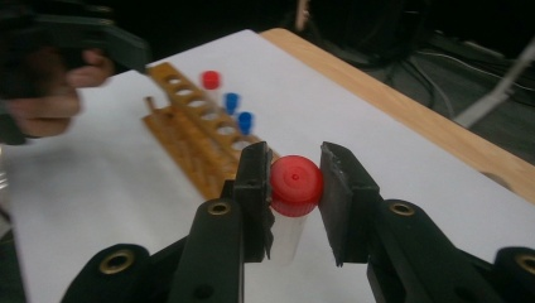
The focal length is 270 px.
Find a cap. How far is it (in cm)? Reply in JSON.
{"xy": [295, 178], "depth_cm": 8.6}
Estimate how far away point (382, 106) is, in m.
0.487
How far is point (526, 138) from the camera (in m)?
1.272
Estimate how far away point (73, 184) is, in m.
0.351
